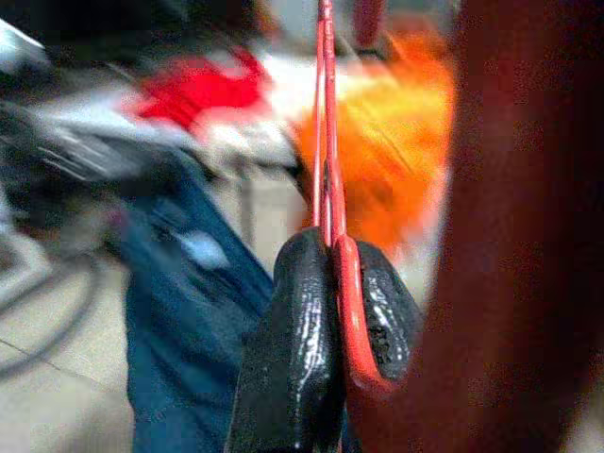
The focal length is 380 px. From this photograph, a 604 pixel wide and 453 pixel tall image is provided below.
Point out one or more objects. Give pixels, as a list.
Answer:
- red wire (333, 204)

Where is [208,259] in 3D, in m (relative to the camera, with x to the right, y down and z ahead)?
(-0.074, 0.030, 0.317)

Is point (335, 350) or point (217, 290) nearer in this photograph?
point (335, 350)

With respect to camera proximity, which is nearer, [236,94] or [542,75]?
[542,75]

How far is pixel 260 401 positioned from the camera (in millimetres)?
57

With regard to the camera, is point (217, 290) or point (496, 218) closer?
point (496, 218)

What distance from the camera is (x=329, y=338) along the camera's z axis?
62 millimetres

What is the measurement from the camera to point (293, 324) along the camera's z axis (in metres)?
0.06

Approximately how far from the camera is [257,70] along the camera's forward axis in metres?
0.88

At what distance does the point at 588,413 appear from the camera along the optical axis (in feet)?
0.17

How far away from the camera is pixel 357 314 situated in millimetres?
63

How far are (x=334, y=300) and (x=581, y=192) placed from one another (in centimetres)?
4.1

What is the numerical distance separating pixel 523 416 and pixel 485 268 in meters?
0.02

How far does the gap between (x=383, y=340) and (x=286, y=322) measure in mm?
16

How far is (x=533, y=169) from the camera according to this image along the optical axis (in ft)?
0.16

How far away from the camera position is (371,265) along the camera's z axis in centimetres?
7.2

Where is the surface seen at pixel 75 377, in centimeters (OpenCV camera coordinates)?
(-58.1, 40.4, 100.5)
